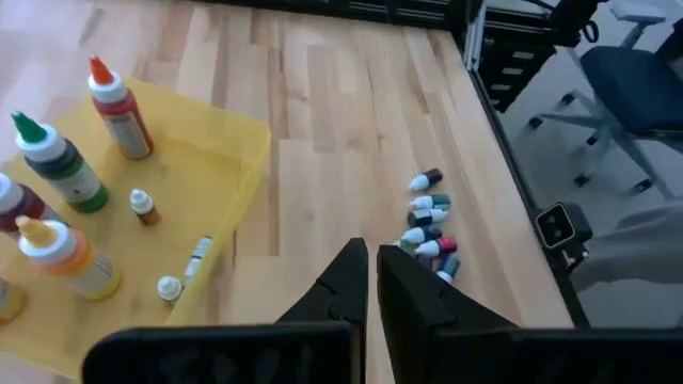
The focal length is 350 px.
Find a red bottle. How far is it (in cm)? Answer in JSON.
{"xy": [114, 101], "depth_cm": 31.4}
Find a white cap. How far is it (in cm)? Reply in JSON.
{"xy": [11, 188], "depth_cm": 24.7}
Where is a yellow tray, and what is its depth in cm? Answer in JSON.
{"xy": [200, 175], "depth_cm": 38.8}
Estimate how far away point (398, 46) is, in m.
0.59
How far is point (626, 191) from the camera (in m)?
1.76
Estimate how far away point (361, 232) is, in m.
0.39
